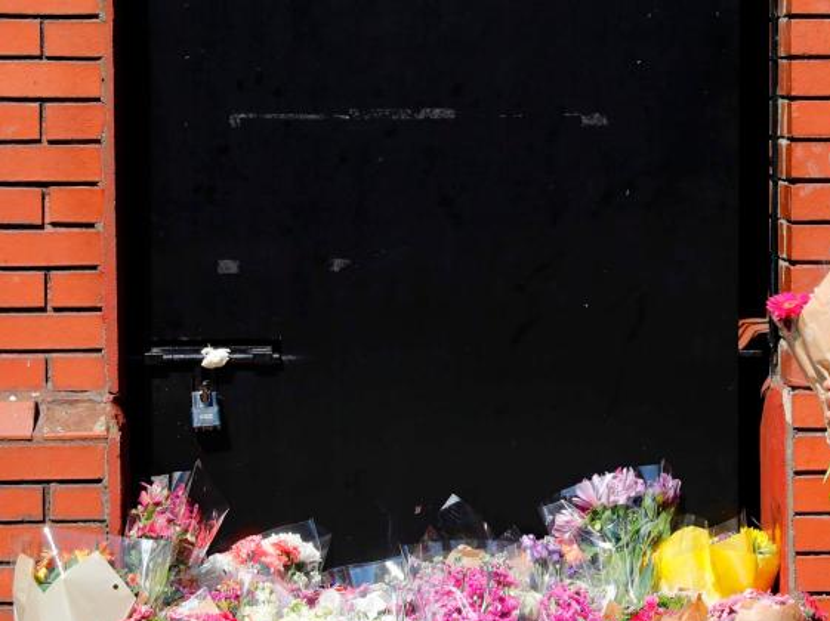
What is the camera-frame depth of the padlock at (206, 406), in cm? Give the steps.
Edges: (203, 381), (207, 431)
True size across the line of sight: about 12.4 cm
Apparent size = sqrt((207 - 203)^2 + (431 - 381)^2) = 50 px
Focal length: about 3980 px
Distance from the camera = focal length * true size / apparent size = 3980 * 12.4 / 50 = 987.0 cm
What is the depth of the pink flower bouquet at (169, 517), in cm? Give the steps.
Edges: (197, 462), (146, 539)
True size across the line of sight: about 22.3 cm
Apparent size = sqrt((197 - 146)^2 + (539 - 462)^2) = 92 px
Distance from the camera = focal length * true size / apparent size = 3980 * 22.3 / 92 = 964.7 cm
